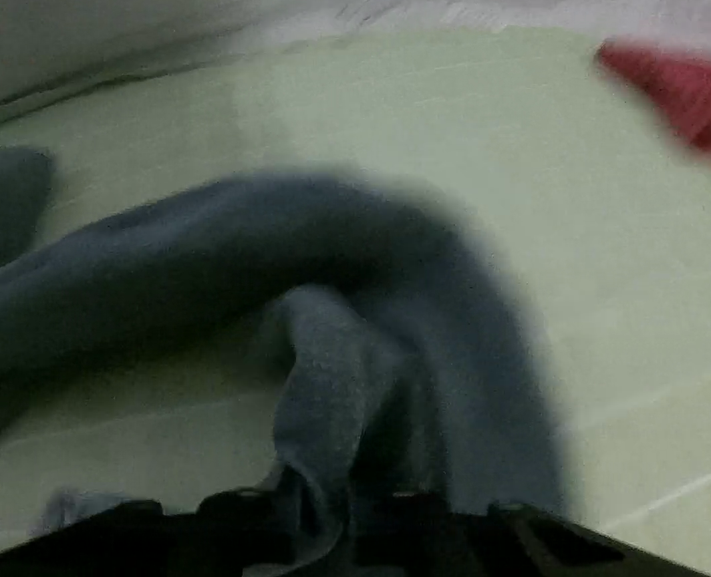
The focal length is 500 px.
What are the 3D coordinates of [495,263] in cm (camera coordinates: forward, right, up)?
(24.9, 7.2, 1.4)

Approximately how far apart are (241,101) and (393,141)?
13.9cm

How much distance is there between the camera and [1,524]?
0.156 m

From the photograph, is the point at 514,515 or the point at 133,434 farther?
the point at 133,434

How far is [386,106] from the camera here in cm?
36.3

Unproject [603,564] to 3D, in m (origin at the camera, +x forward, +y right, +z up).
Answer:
(0.060, 0.038, -0.040)

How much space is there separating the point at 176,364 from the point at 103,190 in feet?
0.586

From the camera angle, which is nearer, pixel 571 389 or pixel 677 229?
pixel 571 389

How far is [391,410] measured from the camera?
148 mm

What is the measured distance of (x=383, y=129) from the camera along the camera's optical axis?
33.9cm

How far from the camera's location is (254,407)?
0.618ft

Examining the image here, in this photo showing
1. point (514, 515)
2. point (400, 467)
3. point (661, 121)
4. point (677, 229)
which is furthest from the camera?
point (661, 121)

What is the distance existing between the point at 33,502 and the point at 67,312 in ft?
0.281

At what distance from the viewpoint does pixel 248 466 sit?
0.583ft

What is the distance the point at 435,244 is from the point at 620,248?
5.37 inches

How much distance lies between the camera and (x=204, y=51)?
0.444 metres

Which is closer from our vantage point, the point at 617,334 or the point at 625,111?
the point at 617,334

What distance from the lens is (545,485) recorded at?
0.148 metres

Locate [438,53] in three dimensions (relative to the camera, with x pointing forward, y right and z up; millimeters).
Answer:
(445, 83, 232)

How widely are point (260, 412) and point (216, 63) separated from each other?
0.393 meters

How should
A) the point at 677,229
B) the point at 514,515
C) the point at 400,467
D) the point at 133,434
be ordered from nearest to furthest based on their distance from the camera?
the point at 514,515 → the point at 400,467 → the point at 133,434 → the point at 677,229

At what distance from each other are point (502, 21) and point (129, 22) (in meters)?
0.400

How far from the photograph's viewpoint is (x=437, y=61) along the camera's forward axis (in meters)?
0.429
